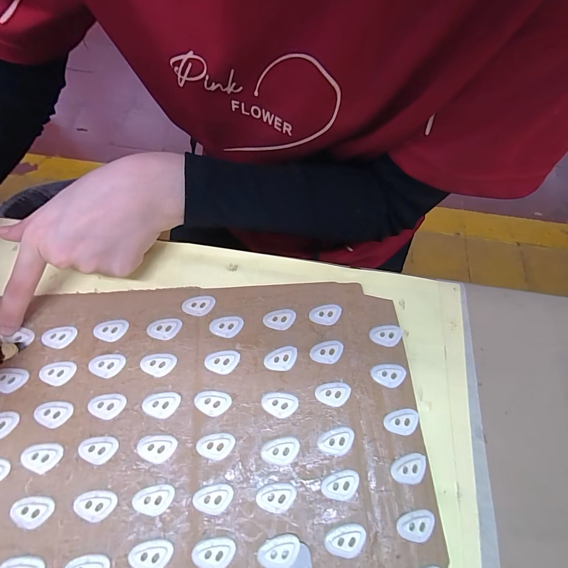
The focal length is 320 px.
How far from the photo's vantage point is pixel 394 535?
210 millimetres

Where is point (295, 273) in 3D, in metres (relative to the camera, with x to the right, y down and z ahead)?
(0.010, -0.009, 0.283)

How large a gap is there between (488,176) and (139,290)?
28.6cm

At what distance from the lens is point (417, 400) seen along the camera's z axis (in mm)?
245

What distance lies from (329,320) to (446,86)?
0.575ft

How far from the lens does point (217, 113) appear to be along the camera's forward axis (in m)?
0.275

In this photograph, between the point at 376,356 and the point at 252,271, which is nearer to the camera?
the point at 376,356

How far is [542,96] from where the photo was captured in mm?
186

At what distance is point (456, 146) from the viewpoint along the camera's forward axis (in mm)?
230

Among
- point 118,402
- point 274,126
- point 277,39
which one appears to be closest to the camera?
point 277,39

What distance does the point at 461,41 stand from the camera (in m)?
0.175

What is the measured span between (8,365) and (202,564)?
19.3 centimetres

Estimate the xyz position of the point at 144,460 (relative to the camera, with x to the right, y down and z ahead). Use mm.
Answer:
(-95, 120, 220)

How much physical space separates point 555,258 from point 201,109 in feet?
3.927

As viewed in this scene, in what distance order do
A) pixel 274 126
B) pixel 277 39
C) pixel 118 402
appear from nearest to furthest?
pixel 277 39, pixel 118 402, pixel 274 126

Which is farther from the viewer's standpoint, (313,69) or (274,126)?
(274,126)

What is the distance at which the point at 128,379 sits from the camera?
241 mm

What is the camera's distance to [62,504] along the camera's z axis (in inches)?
8.19

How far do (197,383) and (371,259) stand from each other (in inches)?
10.44

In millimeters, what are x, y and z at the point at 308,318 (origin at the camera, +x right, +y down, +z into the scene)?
(20, 28, 264)

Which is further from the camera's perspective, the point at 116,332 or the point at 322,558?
the point at 116,332

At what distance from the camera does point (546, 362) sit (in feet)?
0.839

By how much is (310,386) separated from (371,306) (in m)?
0.084
